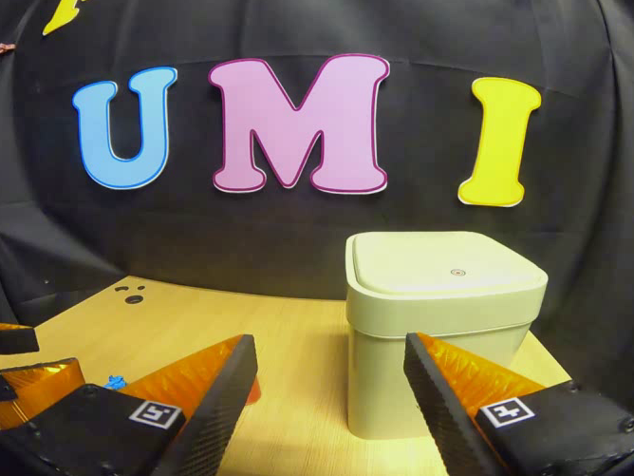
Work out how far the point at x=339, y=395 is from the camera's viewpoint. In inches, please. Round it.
18
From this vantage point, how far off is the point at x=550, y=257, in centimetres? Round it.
61
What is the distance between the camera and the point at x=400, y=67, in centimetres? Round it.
46
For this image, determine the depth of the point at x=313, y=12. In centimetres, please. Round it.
43
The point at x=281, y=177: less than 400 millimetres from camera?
No
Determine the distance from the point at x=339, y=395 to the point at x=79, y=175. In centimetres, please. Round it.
82
